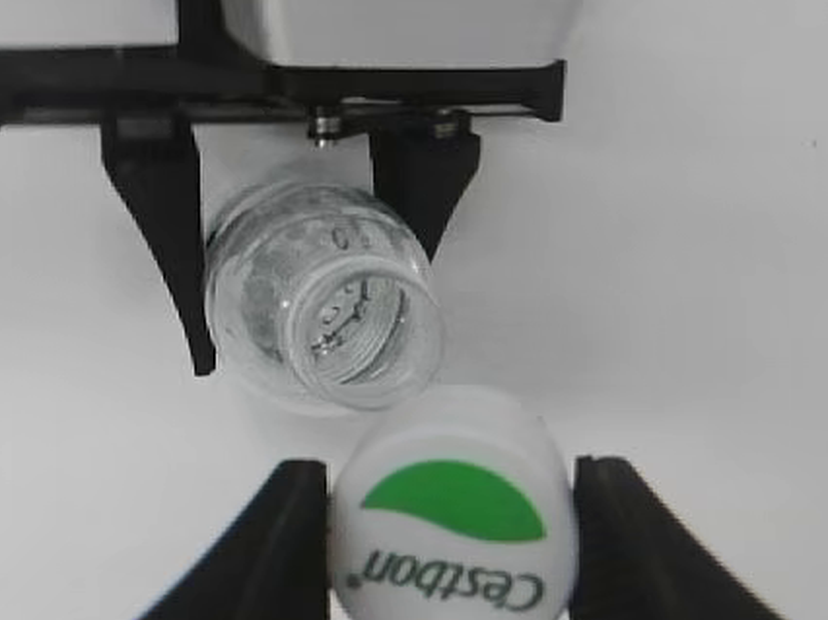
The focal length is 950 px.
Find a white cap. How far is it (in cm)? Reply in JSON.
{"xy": [451, 514], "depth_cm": 10.9}
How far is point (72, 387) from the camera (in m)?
0.339
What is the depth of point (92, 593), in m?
0.350
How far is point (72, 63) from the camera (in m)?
0.253
